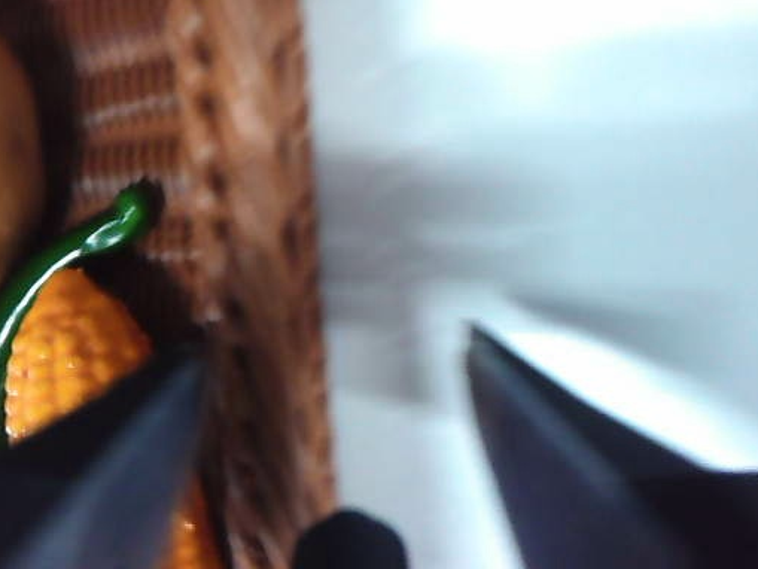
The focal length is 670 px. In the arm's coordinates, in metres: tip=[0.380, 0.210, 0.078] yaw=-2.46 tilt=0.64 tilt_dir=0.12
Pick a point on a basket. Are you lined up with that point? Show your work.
Basket: at (231, 78)
Where the gripper would land if lowered straight down: (446, 324)
Gap right in the picture ≈ -0.009 m
Gap up in the picture ≈ 0.051 m
Picture right, in the arm's axes = (cos(yaw), sin(yaw)) = (cos(-2.46), sin(-2.46)) = (-0.777, -0.630)
Picture up, in the arm's axes = (-sin(yaw), cos(yaw)) = (0.630, -0.777)
Move = gap right × picture right + gap up × picture up = -0.009 × (-0.777, -0.630) + 0.051 × (0.630, -0.777) = (0.039, -0.034) m
New position = tip + move = (0.380, 0.210) + (0.039, -0.034) = (0.419, 0.176) m
Length of the move = √(0.039² + (-0.034)²) = 0.052 m
Lined up (within 0.02 m)? 0.052 ≥ 0.02, so no
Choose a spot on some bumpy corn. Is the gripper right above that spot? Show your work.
Bumpy corn: at (76, 362)
Where the gripper would land if lowered straight down: (446, 324)
Gap right in the picture ≈ -0.072 m
Gap up in the picture ≈ -0.009 m
Picture right, in the arm's axes = (cos(yaw), sin(yaw)) = (cos(-2.46), sin(-2.46)) = (-0.777, -0.630)
Picture up, in the arm's axes = (-sin(yaw), cos(yaw)) = (0.630, -0.777)
Move = gap right × picture right + gap up × picture up = -0.072 × (-0.777, -0.630) + (-0.009) × (0.630, -0.777) = (0.050, 0.052) m
New position = tip + move = (0.380, 0.210) + (0.050, 0.052) = (0.430, 0.262) m
Length of the move = √(0.050² + 0.052²) = 0.072 m
Lined up (within 0.02 m)? 0.072 ≥ 0.02, so no
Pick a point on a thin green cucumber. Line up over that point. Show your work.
Thin green cucumber: at (42, 274)
Where the gripper would land if lowered straight down: (446, 324)
Gap right in the picture ≈ -0.100 m
Gap up in the picture ≈ 0.007 m
Picture right, in the arm's axes = (cos(yaw), sin(yaw)) = (cos(-2.46), sin(-2.46)) = (-0.777, -0.630)
Picture up, in the arm's axes = (-sin(yaw), cos(yaw)) = (0.630, -0.777)
Move = gap right × picture right + gap up × picture up = -0.100 × (-0.777, -0.630) + 0.007 × (0.630, -0.777) = (0.082, 0.058) m
New position = tip + move = (0.380, 0.210) + (0.082, 0.058) = (0.462, 0.268) m
Length of the move = √(0.082² + 0.058²) = 0.100 m
Already lined up (within 0.02 m)? 0.100 ≥ 0.02, so no
